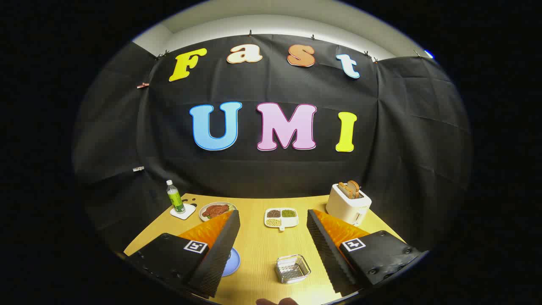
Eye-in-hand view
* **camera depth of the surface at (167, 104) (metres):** 0.665
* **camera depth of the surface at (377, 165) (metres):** 0.839
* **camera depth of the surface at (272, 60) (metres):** 0.673
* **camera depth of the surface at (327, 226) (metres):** 0.101
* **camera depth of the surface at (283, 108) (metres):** 0.742
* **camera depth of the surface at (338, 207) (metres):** 0.517
